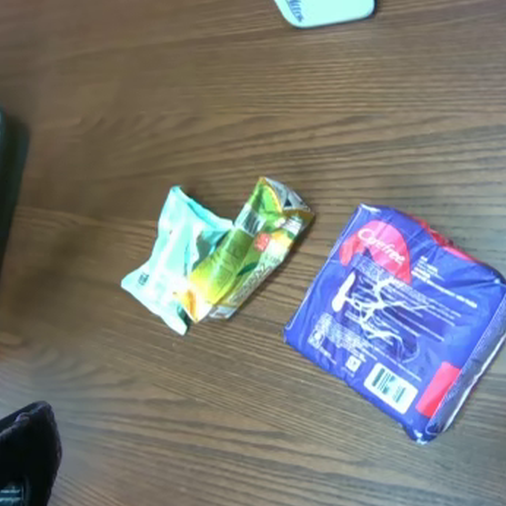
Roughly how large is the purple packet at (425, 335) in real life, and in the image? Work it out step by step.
Real size ≈ 12.9 cm
Edge pixels: (322, 267), (482, 372)
Size in the image = √((482 − 322)² + (372 − 267)²) = 191 px
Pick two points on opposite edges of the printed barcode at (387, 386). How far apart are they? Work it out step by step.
Real size ≈ 3.1 cm
Edge pixels: (370, 374), (409, 401)
Size in the image = √((409 − 370)² + (401 − 374)²) = 47 px
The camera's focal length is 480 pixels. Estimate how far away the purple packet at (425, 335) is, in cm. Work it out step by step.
Distance = focal length × real size / size in the image = 480 × 12.9 / 191 = 32.4 cm
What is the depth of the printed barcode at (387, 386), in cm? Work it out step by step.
Distance = focal length × real size / size in the image = 480 × 3.1 / 47 = 31.7 cm
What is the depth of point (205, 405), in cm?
44.5
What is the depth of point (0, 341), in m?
0.596
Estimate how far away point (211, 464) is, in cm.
43.3
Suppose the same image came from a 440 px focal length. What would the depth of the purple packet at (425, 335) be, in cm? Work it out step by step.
Distance = focal length × real size / size in the image = 440 × 12.9 / 191 = 29.7 cm
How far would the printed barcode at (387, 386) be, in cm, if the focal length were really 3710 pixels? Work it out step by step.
Distance = focal length × real size / size in the image = 3710 × 3.1 / 47 = 244.7 cm
